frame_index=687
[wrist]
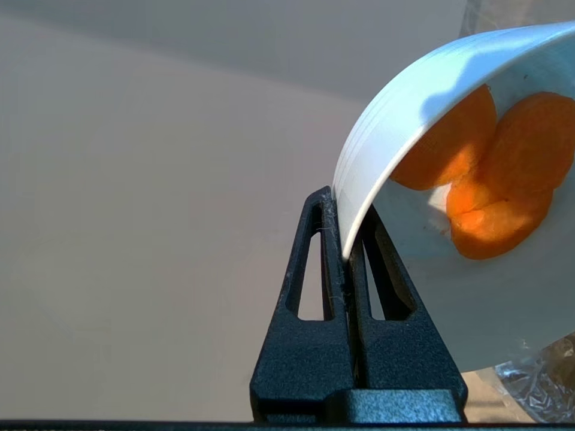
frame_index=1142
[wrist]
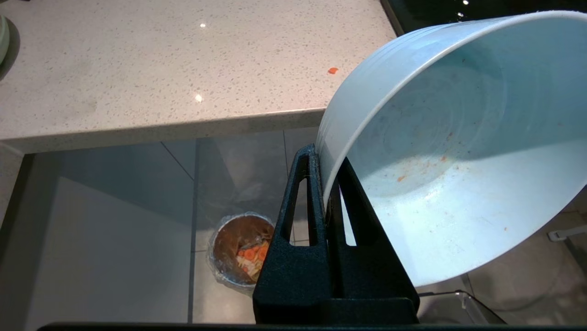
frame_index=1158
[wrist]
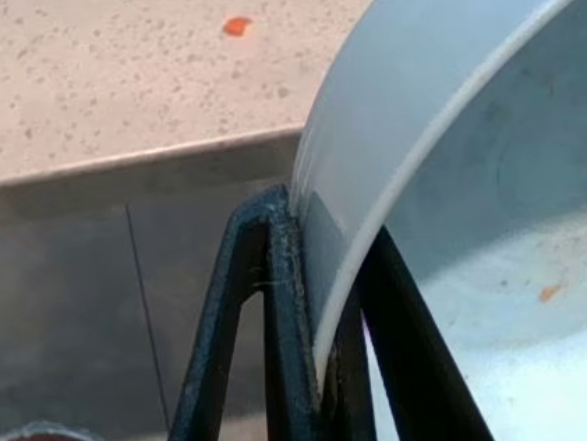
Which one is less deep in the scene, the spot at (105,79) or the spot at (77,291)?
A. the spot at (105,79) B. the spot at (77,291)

A

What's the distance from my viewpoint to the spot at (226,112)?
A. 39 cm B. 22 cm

A

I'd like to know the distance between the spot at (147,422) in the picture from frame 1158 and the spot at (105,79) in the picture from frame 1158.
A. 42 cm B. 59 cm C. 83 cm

C

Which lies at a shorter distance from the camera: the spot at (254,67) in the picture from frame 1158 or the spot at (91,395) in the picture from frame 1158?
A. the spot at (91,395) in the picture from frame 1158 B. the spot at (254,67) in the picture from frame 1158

B

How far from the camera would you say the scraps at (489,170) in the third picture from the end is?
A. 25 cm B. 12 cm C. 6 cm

B

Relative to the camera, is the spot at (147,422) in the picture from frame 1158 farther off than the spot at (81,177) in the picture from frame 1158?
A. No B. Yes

B

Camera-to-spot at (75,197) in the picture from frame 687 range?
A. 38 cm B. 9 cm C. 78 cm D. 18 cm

D

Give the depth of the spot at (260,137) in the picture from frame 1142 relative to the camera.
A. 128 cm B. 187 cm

A

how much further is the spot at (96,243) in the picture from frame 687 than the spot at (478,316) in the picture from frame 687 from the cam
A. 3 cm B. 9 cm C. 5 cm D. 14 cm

A

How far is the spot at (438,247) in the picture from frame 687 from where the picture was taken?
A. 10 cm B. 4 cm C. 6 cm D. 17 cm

D

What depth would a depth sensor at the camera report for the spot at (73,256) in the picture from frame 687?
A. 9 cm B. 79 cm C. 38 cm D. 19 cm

D

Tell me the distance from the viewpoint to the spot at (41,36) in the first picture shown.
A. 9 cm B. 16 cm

B

